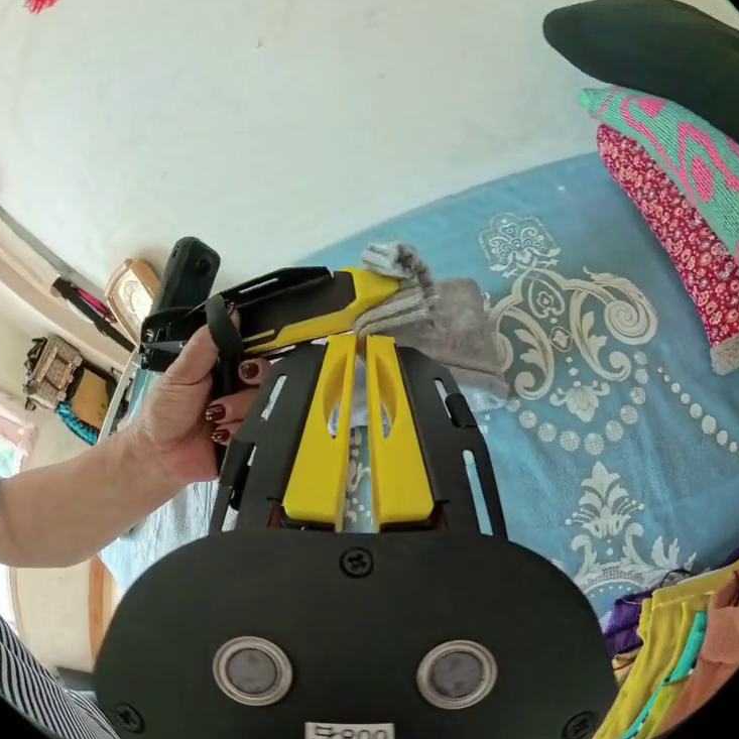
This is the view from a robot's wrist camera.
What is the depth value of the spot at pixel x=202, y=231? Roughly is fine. 79 cm
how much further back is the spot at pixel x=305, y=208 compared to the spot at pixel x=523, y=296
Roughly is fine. 28 cm
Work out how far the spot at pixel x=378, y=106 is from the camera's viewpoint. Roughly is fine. 46 cm
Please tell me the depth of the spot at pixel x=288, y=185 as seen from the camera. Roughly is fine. 65 cm
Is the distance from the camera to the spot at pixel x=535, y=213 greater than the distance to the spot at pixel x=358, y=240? no
